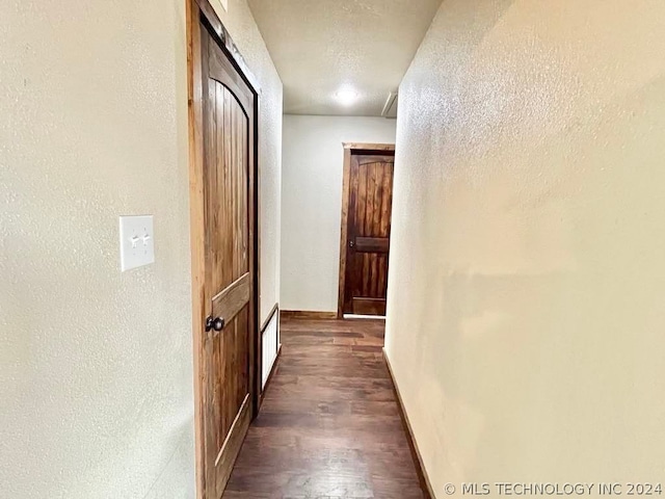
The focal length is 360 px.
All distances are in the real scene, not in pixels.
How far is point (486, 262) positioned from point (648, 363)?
24.1 inches

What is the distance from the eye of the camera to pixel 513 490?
3.17 ft

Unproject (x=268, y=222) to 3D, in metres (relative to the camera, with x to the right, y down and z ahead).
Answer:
(-0.47, -0.19, 2.63)

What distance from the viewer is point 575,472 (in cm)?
74

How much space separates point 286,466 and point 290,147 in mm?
3265

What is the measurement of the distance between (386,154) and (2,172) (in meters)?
3.96

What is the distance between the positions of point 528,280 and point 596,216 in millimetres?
266

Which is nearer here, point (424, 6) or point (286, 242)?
point (424, 6)

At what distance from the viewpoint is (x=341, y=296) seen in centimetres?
435

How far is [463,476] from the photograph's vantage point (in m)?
1.29

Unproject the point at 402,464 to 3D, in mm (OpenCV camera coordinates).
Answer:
(376, 1151, 1920)

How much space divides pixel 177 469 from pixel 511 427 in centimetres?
103

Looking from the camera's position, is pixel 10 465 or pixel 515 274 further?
pixel 515 274

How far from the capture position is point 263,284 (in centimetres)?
253

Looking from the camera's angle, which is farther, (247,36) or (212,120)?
(247,36)

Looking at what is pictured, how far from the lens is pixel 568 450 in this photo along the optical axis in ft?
2.49

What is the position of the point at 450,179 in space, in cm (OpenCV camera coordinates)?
(53, -31, 160)

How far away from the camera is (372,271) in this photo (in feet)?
14.5

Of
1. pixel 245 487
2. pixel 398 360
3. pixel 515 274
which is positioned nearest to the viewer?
pixel 515 274

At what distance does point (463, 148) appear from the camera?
1442 mm

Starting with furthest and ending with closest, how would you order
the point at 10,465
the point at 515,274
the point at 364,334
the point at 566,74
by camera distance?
the point at 364,334, the point at 515,274, the point at 566,74, the point at 10,465

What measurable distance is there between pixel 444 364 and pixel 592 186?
1062 mm

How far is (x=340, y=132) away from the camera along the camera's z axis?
4.14 m
